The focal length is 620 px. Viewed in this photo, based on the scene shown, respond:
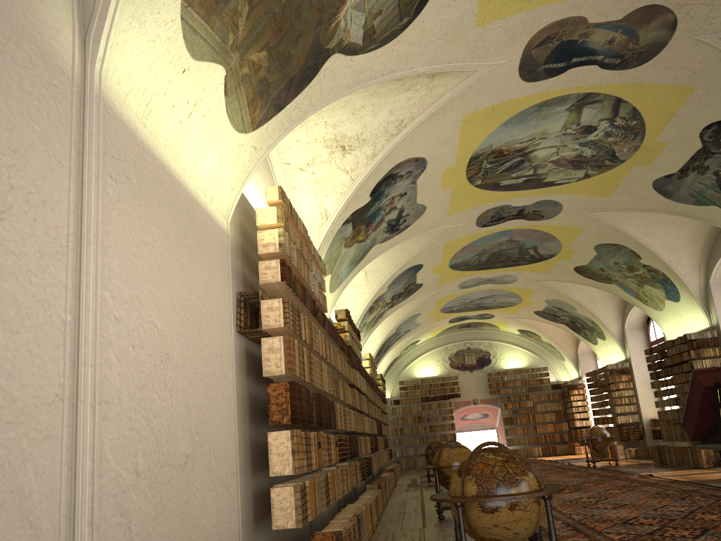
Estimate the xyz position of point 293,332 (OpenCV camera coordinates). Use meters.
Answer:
(-0.84, 0.62, 7.87)

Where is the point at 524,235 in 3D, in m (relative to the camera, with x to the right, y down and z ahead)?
(5.21, -1.51, 19.88)

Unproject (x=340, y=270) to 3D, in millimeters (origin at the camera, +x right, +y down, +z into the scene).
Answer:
(-458, -277, 14248)

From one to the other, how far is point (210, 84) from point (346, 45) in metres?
2.40

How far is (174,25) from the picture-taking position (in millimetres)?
5090

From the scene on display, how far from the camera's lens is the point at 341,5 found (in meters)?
7.06

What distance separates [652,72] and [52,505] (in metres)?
11.4

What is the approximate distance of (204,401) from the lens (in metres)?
5.82

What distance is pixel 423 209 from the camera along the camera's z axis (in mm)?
15294

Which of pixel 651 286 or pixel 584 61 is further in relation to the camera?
pixel 651 286

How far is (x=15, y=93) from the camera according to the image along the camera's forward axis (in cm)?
348

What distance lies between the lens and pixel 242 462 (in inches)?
282

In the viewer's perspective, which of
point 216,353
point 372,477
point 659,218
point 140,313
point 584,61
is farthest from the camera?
point 372,477

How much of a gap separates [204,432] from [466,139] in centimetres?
876

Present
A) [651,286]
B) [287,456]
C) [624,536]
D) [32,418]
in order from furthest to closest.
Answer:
[651,286], [624,536], [287,456], [32,418]

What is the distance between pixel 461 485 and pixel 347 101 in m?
6.48

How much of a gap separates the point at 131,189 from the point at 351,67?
4.44 metres

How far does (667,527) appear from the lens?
8.73 meters

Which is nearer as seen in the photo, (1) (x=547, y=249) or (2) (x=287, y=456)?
(2) (x=287, y=456)

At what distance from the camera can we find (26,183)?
11.5 ft

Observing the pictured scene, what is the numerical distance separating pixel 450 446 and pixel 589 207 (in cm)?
853

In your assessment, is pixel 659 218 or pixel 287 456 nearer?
pixel 287 456

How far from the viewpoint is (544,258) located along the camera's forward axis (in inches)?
875
